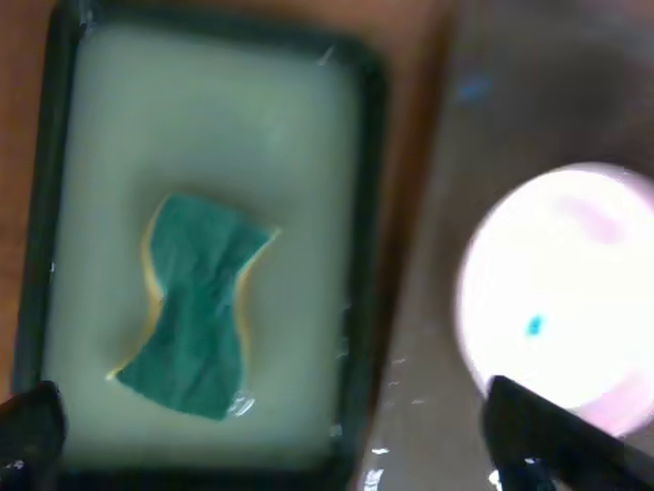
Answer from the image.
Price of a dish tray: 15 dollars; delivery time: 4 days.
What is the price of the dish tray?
15 dollars
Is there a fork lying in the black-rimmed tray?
No, there is no fork in the tray.
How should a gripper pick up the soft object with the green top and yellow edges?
Grip it gently at its narrow middle and lift it slowly so any liquid can drip off.
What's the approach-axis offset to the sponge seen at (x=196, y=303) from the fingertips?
It's 0.137 meters.
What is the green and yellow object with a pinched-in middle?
It is a scrubbing sponge.
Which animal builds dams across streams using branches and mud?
The beaver
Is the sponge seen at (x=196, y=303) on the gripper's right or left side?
Left, as far as I can tell.
